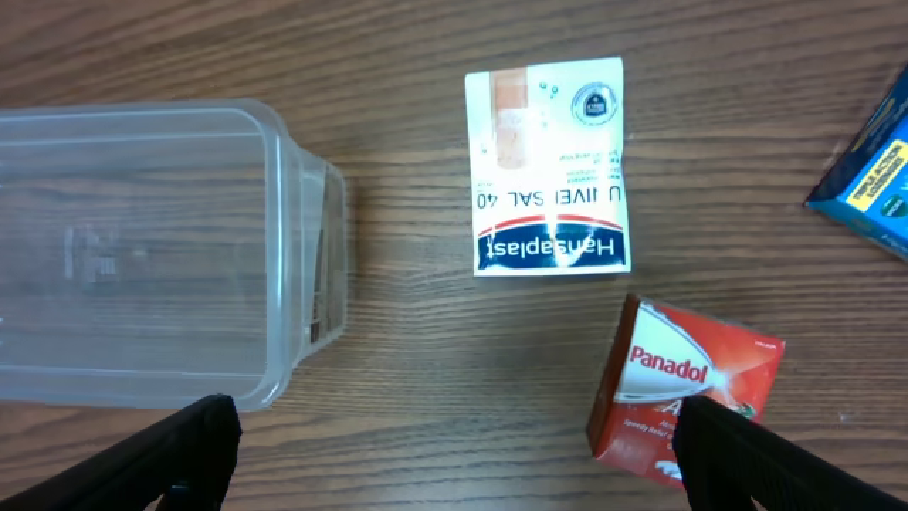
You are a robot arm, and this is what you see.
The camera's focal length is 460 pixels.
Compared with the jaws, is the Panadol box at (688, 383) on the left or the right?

Right

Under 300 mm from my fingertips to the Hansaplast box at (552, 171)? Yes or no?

Yes

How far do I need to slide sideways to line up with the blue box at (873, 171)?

Right: 19.5 cm

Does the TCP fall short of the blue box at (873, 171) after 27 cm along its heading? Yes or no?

No

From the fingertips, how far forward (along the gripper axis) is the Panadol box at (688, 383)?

About 11.0 cm

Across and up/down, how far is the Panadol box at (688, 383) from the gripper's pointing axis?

Right: 11.9 cm, down: 8.3 cm

